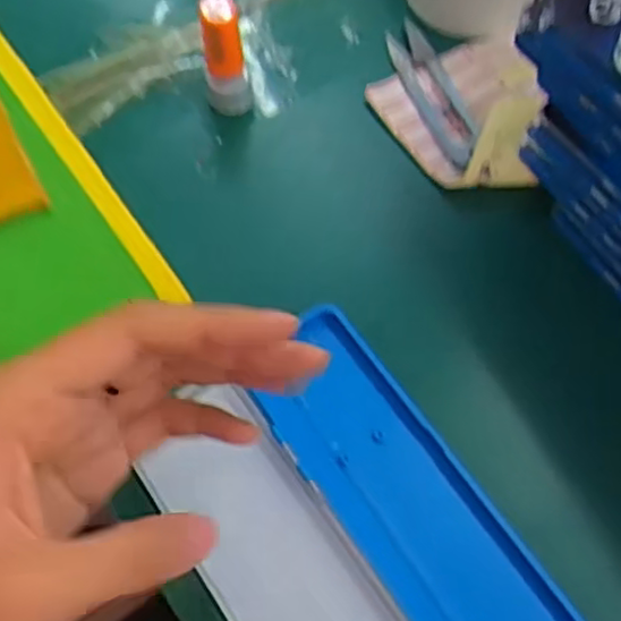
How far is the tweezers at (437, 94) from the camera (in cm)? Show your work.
Edge pixels: (387, 31), (467, 166)
Actual size across the view ≈ 8.4 cm
Size in pixels = √((467 − 387)² + (166 − 31)²) = 157 px
Focal length ≈ 750 px
Depth = focal length × actual size / size in pixels = 750 × 8.4 / 157 = 40.1 cm
